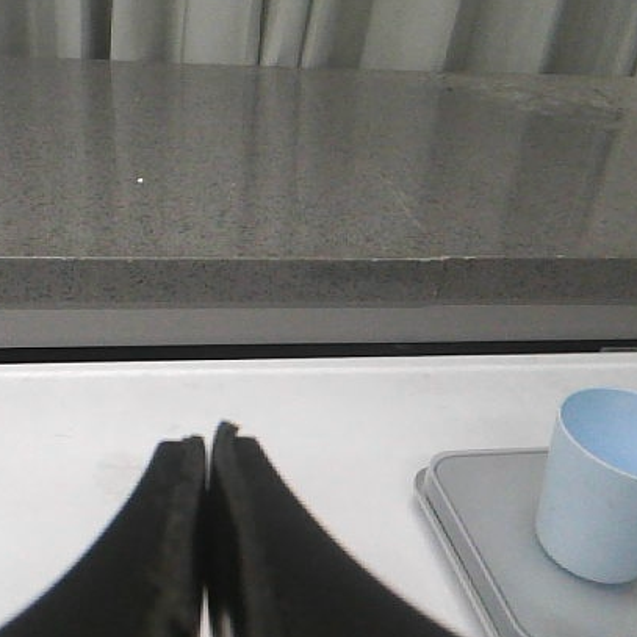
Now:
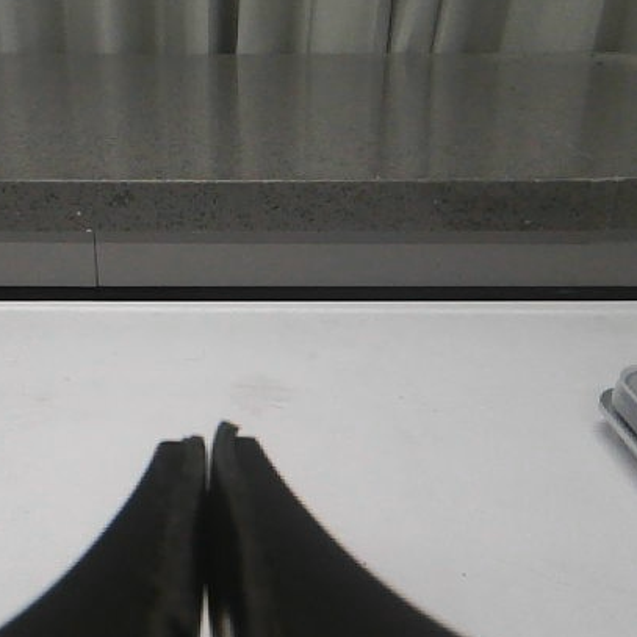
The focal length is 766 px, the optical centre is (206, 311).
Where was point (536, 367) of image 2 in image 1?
[368, 434]
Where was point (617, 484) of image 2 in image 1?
[423, 562]
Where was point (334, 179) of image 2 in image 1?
[194, 256]
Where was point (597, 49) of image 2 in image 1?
[447, 67]
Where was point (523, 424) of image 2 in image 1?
[352, 500]
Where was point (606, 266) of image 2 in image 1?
[435, 326]
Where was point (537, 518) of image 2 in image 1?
hidden
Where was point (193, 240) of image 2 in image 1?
[61, 308]
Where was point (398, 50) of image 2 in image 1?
[268, 64]
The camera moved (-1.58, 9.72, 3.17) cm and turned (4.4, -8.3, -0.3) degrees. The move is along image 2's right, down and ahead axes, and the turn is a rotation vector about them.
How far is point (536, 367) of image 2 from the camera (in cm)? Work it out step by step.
In image 1: (368, 434)
Lens distortion: small
With the camera's turn undone = (368, 434) rotated by (-4.4, 8.3, 0.3) degrees = (491, 503)
Disparity in y = 503 - 367 = 136 px
Pixels from centre = 503 - 311 = 192 px
Depth = (focal length × move down - pixels from centre × move ahead) / disparity = (766 × 9.72 - 192 × 3.17) / 136 = (7445.52 - 608.64) / 136 = 6836.88 / 136 = 50.3 cm
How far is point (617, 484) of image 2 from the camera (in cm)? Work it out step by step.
In image 1: (423, 562)
Lens distortion: small
With the camera's turn undone = (423, 562) rotated by (-4.4, 8.3, 0.3) degrees = (556, 647)
Disparity in y = 647 - 484 = 163 px
Pixels from centre = 647 - 311 = 336 px
Depth = (focal length × move down - pixels from centre × move ahead) / disparity = (766 × 9.72 - 336 × 3.17) / 163 = (7445.52 - 1065.12) / 163 = 6380.4 / 163 = 39.1 cm
